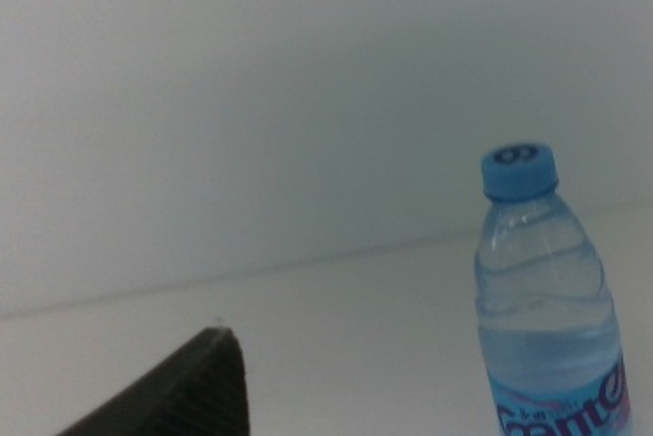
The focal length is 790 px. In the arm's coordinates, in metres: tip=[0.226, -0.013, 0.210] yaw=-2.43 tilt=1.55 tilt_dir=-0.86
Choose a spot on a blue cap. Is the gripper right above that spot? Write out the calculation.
Blue cap: pixel (519, 168)
Spot straight below the gripper: below the picture
Gap right in the picture ≈ 0.015 m
Gap up in the picture ≈ 0.203 m
Picture right, in the arm's axes = (cos(yaw), sin(yaw)) = (cos(-2.43), sin(-2.43)) = (-0.757, -0.653)
Picture up, in the arm's axes = (-sin(yaw), cos(yaw)) = (0.653, -0.757)
Move = gap right · picture right + gap up · picture up = 0.015 · (-0.757, -0.653) + 0.203 · (0.653, -0.757) = (0.121, -0.163) m
Goal = tip + move = (0.226, -0.013) + (0.121, -0.163) = (0.347, -0.176) m
Length of the move = √(0.121² + (-0.163)²) = 0.203 m
Lined up (within 0.02 m)? 0.203 ≥ 0.02, so no
